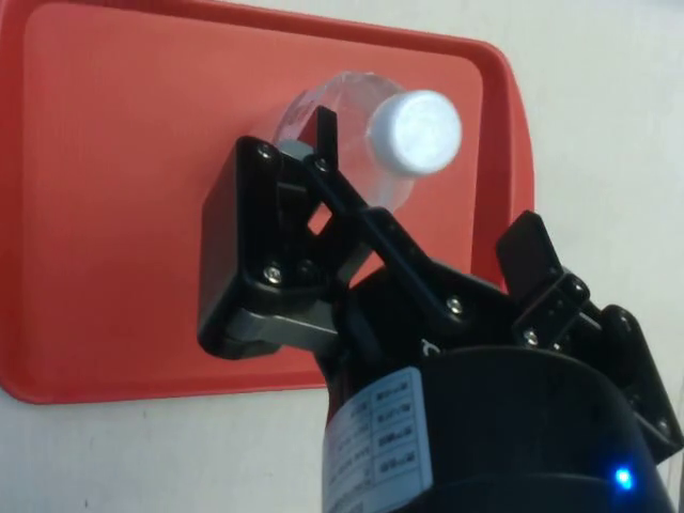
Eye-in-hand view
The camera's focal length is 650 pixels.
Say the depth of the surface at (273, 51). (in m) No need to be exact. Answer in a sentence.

In this image, the depth of the surface at (273, 51) is roughly 0.45 m.

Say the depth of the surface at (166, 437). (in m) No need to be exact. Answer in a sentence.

In this image, the depth of the surface at (166, 437) is roughly 0.45 m.

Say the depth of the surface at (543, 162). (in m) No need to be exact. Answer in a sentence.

In this image, the depth of the surface at (543, 162) is roughly 0.53 m.

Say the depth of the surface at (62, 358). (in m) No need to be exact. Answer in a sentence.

In this image, the depth of the surface at (62, 358) is roughly 0.42 m.

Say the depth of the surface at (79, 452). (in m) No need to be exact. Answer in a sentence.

In this image, the depth of the surface at (79, 452) is roughly 0.43 m.

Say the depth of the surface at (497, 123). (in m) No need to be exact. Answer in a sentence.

In this image, the depth of the surface at (497, 123) is roughly 0.50 m.

